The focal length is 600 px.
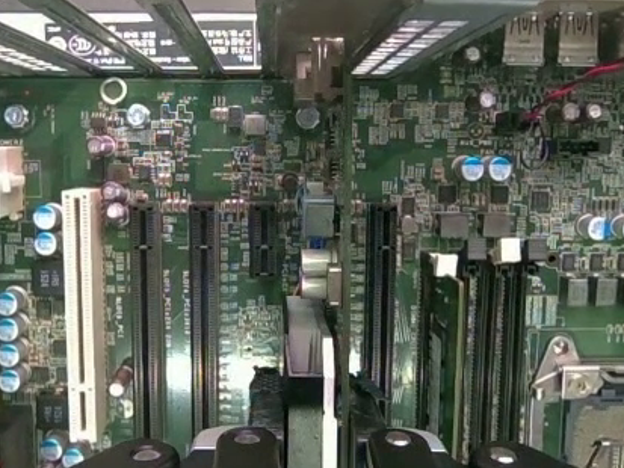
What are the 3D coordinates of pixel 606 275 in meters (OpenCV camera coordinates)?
(0.106, 0.015, 0.220)

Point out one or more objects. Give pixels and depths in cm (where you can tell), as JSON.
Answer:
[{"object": "motherboard", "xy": [254, 292], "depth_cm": 21.2}, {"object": "gpu", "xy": [310, 349]}]

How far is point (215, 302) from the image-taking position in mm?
211

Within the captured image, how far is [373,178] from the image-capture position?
0.21 meters

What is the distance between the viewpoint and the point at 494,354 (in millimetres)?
220

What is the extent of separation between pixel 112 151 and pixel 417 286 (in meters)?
0.12

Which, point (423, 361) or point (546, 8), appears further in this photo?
point (423, 361)

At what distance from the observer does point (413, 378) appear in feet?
0.72

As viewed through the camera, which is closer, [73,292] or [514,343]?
[73,292]

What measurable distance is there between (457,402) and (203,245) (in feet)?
0.34

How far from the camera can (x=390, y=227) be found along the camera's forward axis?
0.686 feet

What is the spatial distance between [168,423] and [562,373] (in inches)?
5.66

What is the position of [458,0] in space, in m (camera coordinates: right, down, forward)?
(0.024, -0.038, 0.097)

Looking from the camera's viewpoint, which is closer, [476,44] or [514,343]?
[476,44]

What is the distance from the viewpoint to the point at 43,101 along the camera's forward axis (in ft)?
0.65

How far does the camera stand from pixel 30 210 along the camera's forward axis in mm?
201

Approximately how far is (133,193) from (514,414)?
159 millimetres

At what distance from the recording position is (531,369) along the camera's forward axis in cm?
22.2
